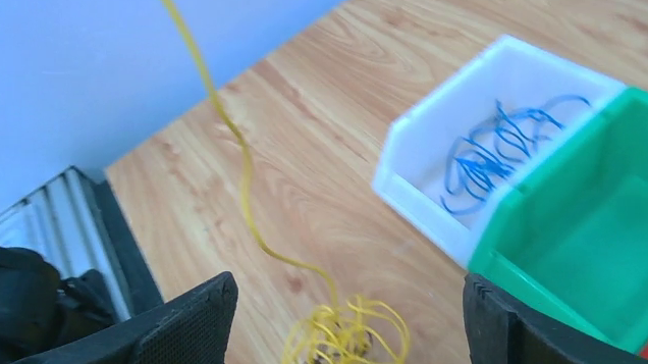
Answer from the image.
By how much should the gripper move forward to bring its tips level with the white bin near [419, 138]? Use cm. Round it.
23
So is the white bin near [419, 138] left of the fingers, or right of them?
right
